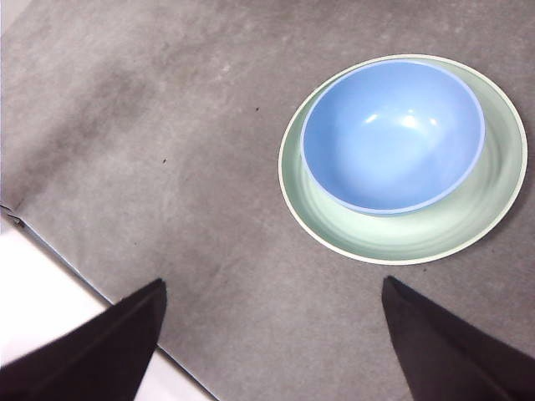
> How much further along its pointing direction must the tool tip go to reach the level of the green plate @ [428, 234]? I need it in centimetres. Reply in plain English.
Only counting the approach direction, the green plate is forward of the fingertip plane by 17 cm.
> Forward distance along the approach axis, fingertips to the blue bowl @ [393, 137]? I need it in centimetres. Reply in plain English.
Projected onto the approach axis, the distance from the fingertips to the blue bowl comes to 25 cm.
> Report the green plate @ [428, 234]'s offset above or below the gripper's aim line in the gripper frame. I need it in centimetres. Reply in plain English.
In the gripper's own frame, the vertical correction needed to align with the green plate @ [428, 234] is 7 cm down.
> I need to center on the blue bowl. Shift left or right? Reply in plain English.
With respect to the fingers, the blue bowl is located on the right.
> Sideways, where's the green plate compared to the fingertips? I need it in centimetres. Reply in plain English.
The side offset from the fingertips to the green plate works out to 13 cm right.
